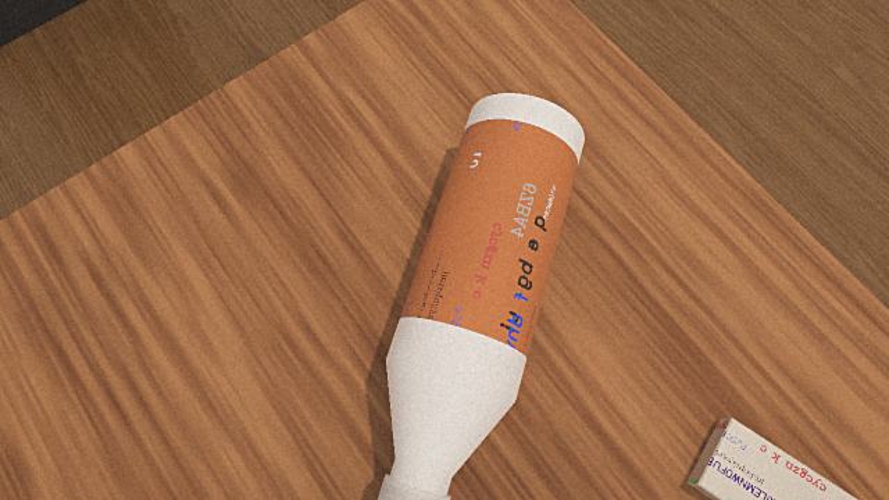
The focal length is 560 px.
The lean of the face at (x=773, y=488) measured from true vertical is 90°.
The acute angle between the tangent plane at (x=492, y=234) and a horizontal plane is 0°.
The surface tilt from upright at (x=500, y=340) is 58°.
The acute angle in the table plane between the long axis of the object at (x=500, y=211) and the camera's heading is 18°.
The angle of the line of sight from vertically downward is 18°.
